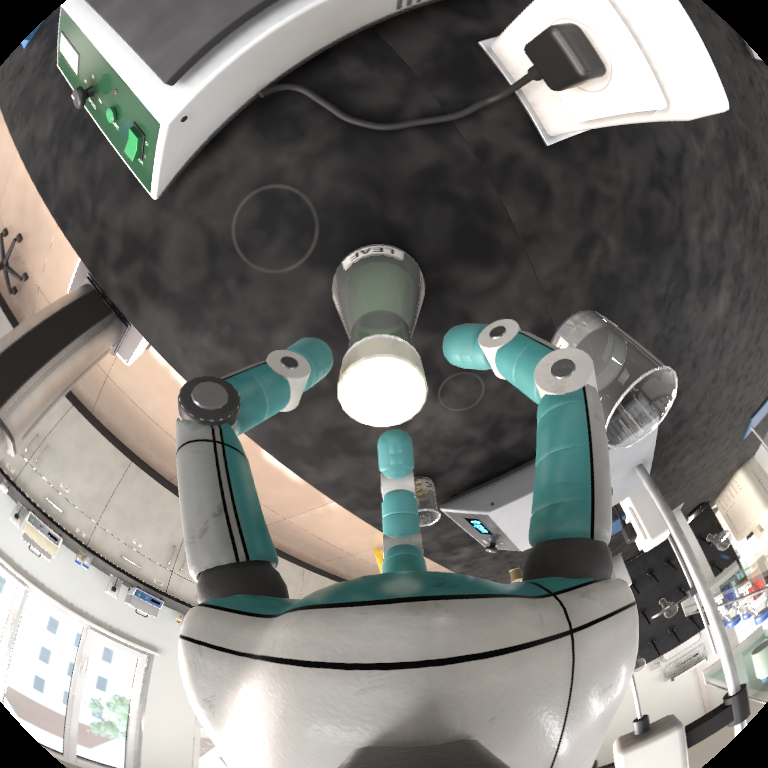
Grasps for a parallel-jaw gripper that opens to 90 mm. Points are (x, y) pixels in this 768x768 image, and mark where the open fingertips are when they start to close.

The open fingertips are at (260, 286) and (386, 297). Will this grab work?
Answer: No

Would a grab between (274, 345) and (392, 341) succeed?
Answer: No

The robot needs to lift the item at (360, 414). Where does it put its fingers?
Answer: [[322, 359], [439, 354]]

